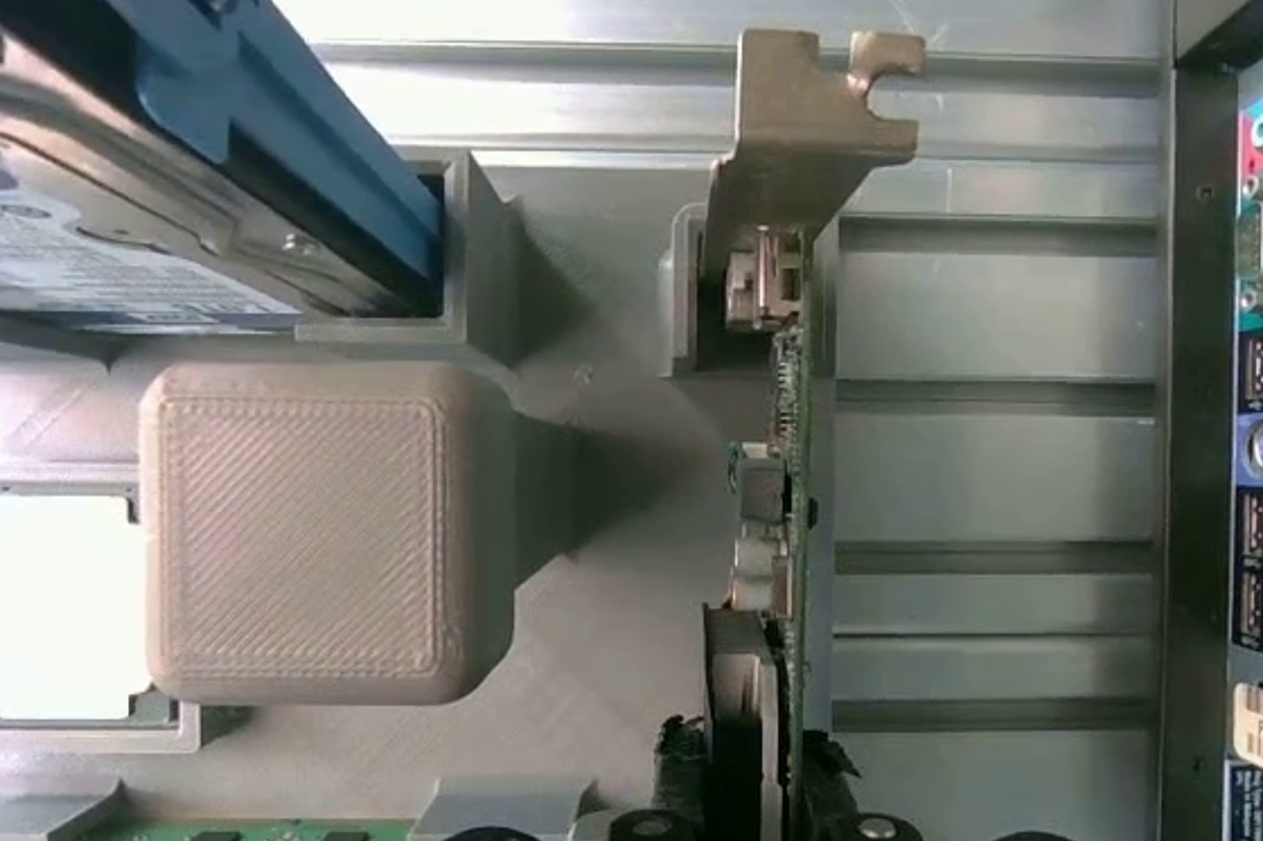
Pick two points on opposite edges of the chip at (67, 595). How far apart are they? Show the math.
Physical span: about 5.0 cm
Endpoints: (67, 497), (67, 720)
Apparent span = 720 - 497 = 223 px
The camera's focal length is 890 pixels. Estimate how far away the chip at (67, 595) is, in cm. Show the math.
Depth = focal length * physical span / apparent span = 890 * 5.0 / 223 = 20.0 cm
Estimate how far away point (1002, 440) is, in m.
0.222
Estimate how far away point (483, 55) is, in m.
0.215
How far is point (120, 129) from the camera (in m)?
0.082
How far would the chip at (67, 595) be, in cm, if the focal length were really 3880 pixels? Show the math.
Depth = focal length * physical span / apparent span = 3880 * 5.0 / 223 = 87.0 cm
